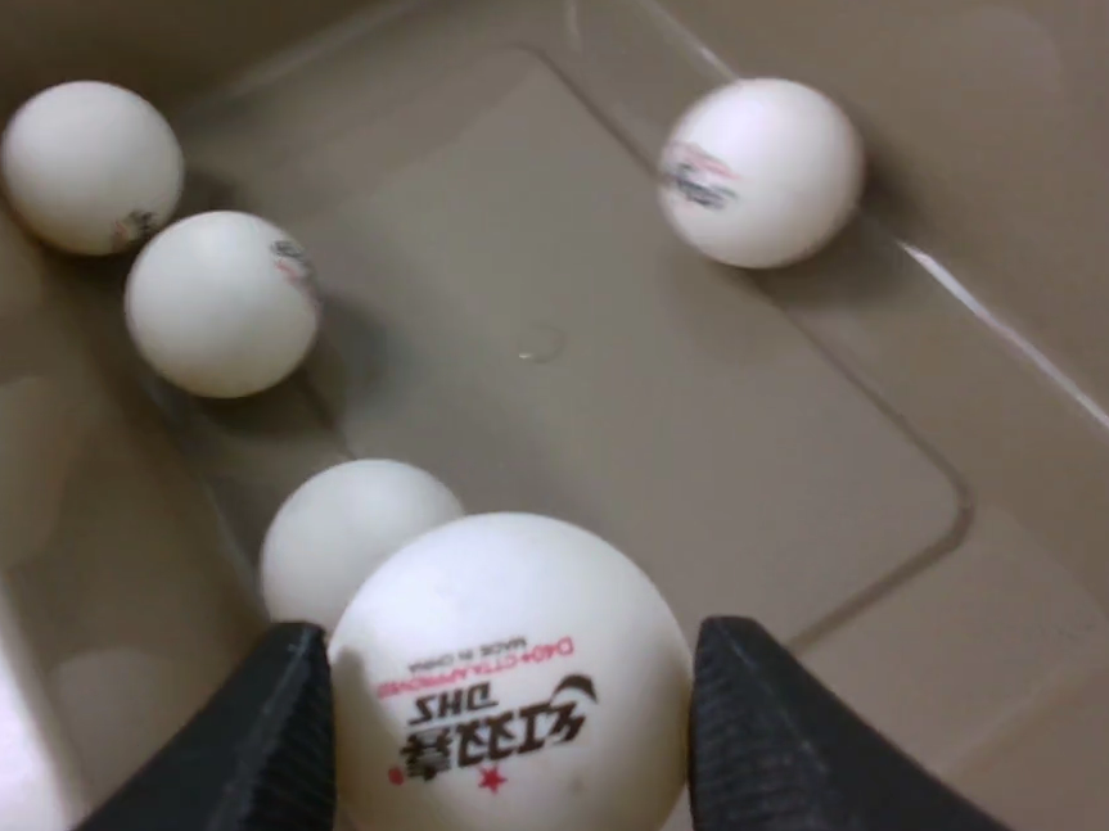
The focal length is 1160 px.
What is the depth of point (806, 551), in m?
0.227
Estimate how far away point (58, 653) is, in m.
0.136
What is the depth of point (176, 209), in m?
0.289
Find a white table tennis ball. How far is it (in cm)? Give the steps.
Location: (506, 651)
Opposite edges: (334, 681), (690, 681)
Size in pixels = 690 − 334 = 356 px
Physical size ≈ 3.3 cm
Depth = focal length × physical size ÷ size in pixels = 1160 × 3.3 ÷ 356 = 10.8 cm
